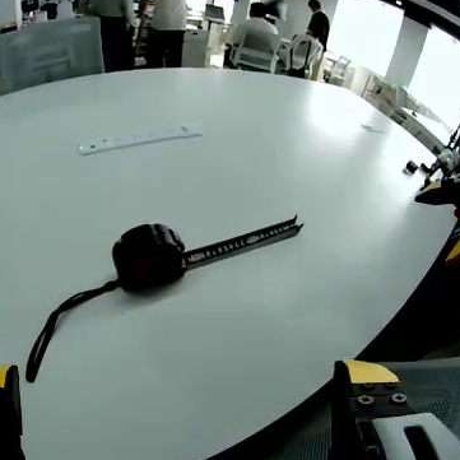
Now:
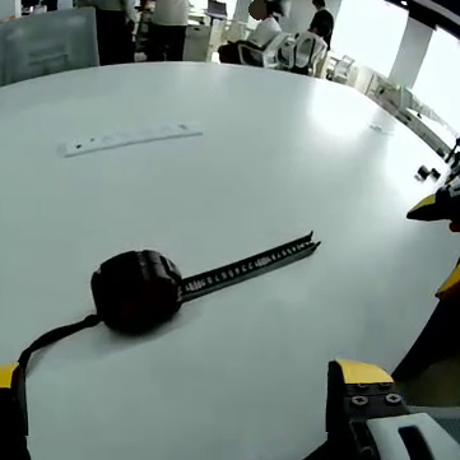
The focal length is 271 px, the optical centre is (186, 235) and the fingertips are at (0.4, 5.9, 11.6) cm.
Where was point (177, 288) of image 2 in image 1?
[182, 258]
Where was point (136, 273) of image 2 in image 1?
[151, 240]
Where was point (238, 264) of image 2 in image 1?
[232, 241]
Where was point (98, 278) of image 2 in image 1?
[119, 246]
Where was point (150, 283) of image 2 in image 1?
[162, 248]
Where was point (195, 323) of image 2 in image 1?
[197, 287]
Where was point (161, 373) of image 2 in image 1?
[169, 328]
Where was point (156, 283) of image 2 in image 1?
[167, 246]
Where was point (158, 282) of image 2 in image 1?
[168, 246]
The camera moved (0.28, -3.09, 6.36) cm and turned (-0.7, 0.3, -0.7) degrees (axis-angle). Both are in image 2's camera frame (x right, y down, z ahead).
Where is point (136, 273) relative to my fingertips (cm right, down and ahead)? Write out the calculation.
In image 1: (151, 240)
Lens distortion: small
Corrected for the turn = (151, 240) rotated by (0.7, -0.3, 0.7) degrees = (150, 236)
Shift in y = 236 − 273 = -37 px
Pixels from centre = 236 − 235 = 1 px
Depth = (focal length × move down − pixels from centre × move ahead) / shift = (271 × (-3.09) − 1 × 6.36) / (-37) = (-837.39 − 6.36) / (-37) = -843.75 / (-37) = 22.8 cm
Right of the camera = (x − centre x) × depth / focal length = (136 − 186) × 22.8 / 271 = -4.2 cm
Down from the camera = (y − centre y) × depth / focal length = (273 − 235) × 22.8 / 271 = 3.2 cm
From the fingertips = (right, down, depth) − fingertips = (-4.2, 3.2, 22.8) − (0.4, 5.9, 11.6) = (-4.6, -2.7, 11.2) cm
Between the fingers? no
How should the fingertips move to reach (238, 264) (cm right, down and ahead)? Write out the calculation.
In image 1: (232, 241)
Lens distortion: small
Corrected for the turn = (232, 241) rotated by (0.7, -0.3, 0.7) degrees = (230, 238)
Shift in y = 238 − 264 = -26 px
Pixels from centre = 238 − 235 = 3 px
Depth = (focal length × move down − pixels from centre × move ahead) / shift = (271 × (-3.09) − 3 × 6.36) / (-26) = (-837.39 − 19.08) / (-26) = -856.47 / (-26) = 32.9 cm
Right of the camera ≈ 6.5 cm
Down from the camera ≈ 3.6 cm
From the fingertips = (right, down, depth) − fingertips = (6.5, 3.6, 32.9) − (0.4, 5.9, 11.6) = (6.1, -2.3, 21.3) cm
Between the fingers? no
